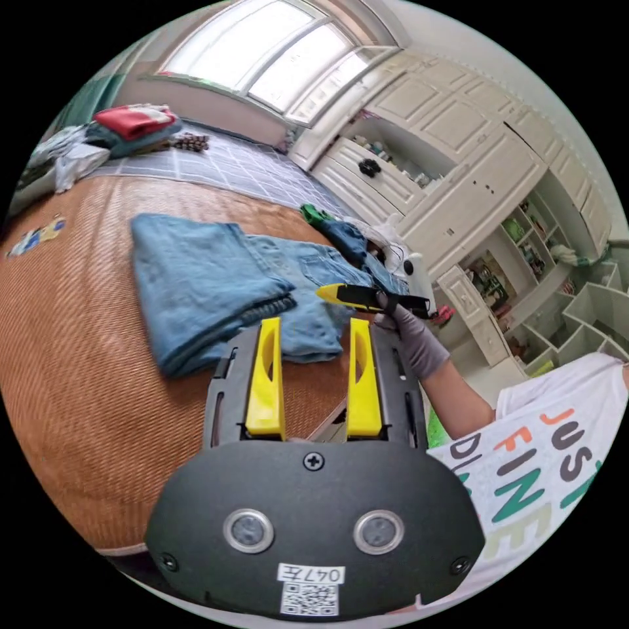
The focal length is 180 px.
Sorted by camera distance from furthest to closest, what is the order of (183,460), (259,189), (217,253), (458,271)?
(458,271), (259,189), (217,253), (183,460)

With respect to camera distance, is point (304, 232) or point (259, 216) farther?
point (304, 232)

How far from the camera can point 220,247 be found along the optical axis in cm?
34.1

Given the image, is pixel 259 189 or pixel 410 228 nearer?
pixel 259 189

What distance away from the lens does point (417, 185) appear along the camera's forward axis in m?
1.401

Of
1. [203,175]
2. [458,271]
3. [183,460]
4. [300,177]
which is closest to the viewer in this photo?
[183,460]

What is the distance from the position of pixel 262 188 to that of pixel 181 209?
2.271 ft

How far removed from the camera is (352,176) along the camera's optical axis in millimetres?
1743

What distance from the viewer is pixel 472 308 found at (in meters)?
1.363

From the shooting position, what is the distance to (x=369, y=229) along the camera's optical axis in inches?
52.64

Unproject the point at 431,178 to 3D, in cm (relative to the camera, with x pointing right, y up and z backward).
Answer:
(128.7, 155.6, -144.6)

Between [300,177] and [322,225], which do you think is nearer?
[322,225]

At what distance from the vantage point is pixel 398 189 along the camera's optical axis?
4.992 feet

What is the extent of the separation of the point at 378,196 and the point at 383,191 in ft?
0.256

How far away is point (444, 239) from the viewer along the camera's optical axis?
1.413 m

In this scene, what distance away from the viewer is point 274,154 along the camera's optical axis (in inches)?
73.87

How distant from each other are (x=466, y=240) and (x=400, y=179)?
916 mm

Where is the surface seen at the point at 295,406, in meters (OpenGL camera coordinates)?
(-0.036, -0.159, -0.308)

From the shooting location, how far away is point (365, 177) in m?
1.660

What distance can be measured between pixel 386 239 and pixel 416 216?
1.622 feet

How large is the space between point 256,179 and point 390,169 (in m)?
1.466

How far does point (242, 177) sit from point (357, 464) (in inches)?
50.05

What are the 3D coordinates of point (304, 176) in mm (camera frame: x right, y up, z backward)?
(-136, 1751, -1879)
